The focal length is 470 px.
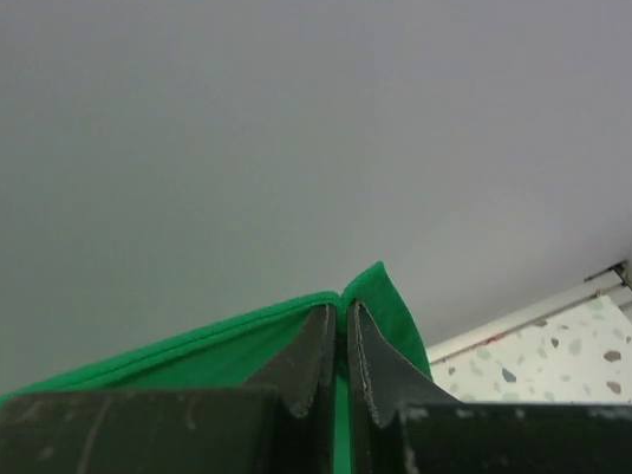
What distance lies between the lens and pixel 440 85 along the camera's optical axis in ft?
1.177

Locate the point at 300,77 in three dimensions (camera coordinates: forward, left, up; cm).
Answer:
(33.0, 1.0, 11.1)

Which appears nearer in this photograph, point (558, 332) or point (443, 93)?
point (443, 93)

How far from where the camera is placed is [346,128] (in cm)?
36.5

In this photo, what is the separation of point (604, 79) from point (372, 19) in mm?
226

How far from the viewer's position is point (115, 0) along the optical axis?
275 mm

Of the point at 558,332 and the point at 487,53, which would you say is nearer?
the point at 487,53

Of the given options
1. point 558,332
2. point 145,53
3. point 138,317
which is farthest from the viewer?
point 558,332

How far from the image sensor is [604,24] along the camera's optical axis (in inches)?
13.98

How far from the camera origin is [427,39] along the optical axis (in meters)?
0.332

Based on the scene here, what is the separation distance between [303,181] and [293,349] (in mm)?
296

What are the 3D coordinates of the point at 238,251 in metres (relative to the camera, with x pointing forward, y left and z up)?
(0.424, 0.070, -0.013)

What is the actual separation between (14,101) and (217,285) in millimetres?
217

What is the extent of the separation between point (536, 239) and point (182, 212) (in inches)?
15.23

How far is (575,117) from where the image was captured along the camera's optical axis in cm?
41.1

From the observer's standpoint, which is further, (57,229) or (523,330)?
(523,330)

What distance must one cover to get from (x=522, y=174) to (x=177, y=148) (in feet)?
1.043

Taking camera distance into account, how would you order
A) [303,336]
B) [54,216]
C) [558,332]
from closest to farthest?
[303,336] → [54,216] → [558,332]

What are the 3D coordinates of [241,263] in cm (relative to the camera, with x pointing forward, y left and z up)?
(43.4, 6.8, -2.4)

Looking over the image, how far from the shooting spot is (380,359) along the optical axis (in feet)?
0.306

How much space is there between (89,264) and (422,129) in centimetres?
29.7

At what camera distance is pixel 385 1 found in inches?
12.13

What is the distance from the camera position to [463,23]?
329mm
